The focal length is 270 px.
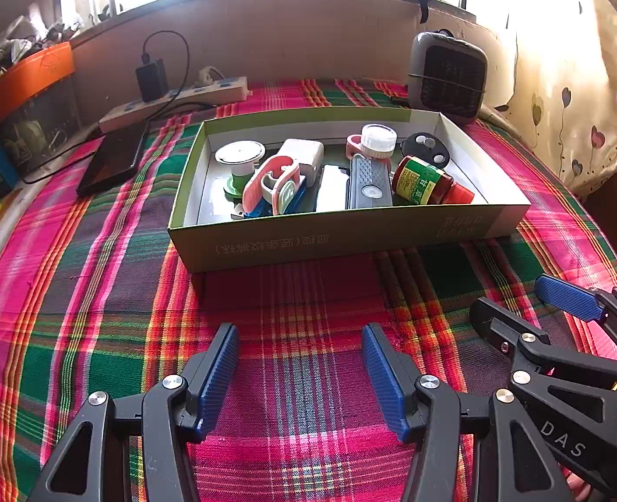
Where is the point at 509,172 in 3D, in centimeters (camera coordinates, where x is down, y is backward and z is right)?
(-9.5, -24.8, 24.1)

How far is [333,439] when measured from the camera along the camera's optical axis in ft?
0.305

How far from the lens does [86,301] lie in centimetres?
12.9

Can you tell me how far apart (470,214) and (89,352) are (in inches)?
9.50

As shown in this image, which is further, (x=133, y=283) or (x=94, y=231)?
(x=94, y=231)

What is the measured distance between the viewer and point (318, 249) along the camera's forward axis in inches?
5.78

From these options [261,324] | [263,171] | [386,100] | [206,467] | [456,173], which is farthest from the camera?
[386,100]

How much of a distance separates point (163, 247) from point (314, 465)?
15.3 cm

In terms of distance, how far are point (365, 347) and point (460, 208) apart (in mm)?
98

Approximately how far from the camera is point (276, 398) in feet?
0.344

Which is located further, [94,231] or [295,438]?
[94,231]

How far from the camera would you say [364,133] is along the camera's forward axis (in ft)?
0.618

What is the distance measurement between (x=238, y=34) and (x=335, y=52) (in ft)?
0.591

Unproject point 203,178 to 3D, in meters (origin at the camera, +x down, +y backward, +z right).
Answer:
(-0.059, -0.200, -0.084)

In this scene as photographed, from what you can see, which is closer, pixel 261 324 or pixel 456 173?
pixel 261 324

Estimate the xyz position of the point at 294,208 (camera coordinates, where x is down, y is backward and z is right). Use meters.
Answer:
(-0.029, -0.179, -0.009)

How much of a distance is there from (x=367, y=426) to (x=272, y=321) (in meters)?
0.068

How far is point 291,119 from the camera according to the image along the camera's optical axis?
0.227 m

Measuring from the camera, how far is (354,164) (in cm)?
18.1

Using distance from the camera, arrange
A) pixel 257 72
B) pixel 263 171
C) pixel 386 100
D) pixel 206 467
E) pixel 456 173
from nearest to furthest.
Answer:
pixel 206 467 → pixel 263 171 → pixel 456 173 → pixel 386 100 → pixel 257 72

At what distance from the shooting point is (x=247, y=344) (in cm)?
12.0

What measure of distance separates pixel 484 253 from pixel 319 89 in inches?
14.48

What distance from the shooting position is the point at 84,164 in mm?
255
